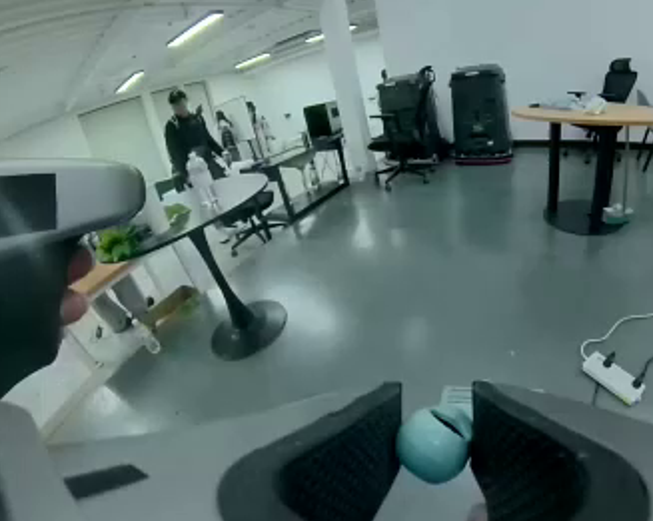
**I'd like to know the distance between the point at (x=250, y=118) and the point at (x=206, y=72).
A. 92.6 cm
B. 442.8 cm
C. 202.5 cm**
C. 202.5 cm

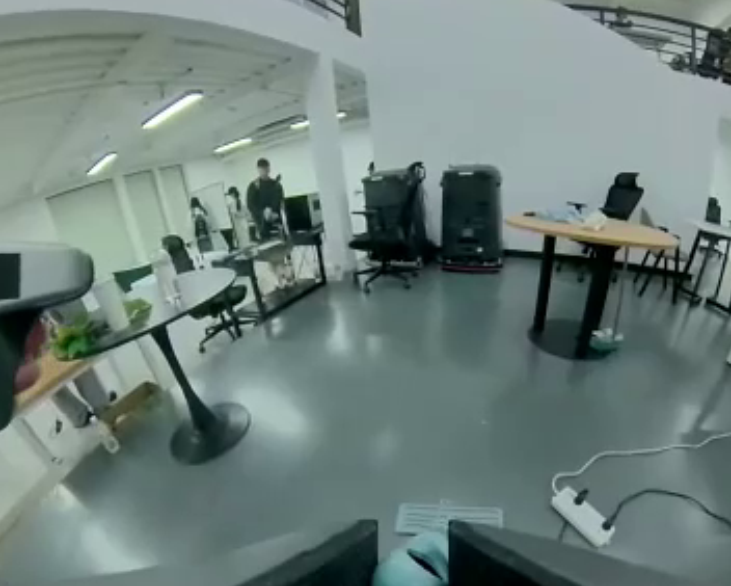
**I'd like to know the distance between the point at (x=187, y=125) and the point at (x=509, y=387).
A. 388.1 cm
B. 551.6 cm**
B. 551.6 cm

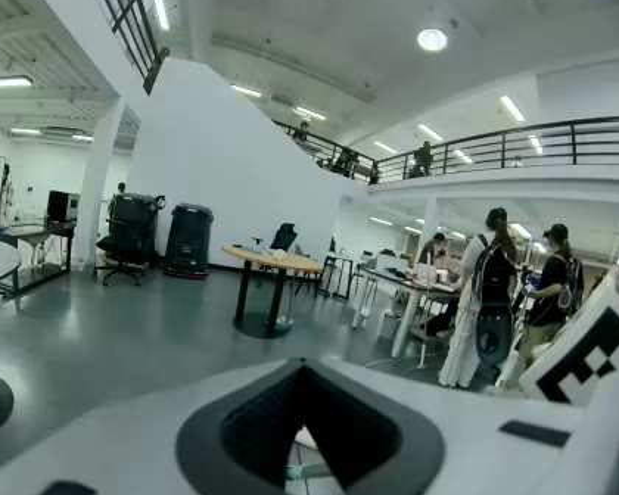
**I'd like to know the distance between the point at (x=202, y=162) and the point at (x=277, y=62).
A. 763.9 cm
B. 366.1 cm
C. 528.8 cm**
B. 366.1 cm

